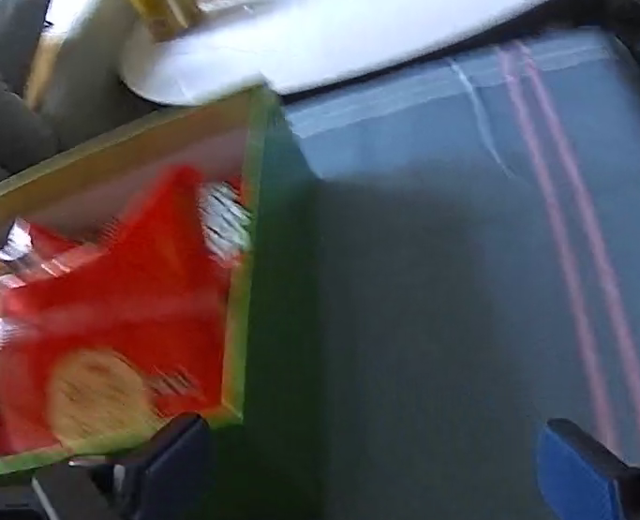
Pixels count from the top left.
Query: Which object has the greater depth, the spot at x=556, y=24 or the spot at x=457, y=99?
Result: The spot at x=556, y=24.
Query: i need the depth for the spot at x=263, y=419
Result: Around 20.0cm.
Query: How far off is the spot at x=485, y=111 from whoever took this picture?
Result: Around 35.2cm.
Query: Let me know the depth of the spot at x=217, y=270.
Result: Around 26.9cm.
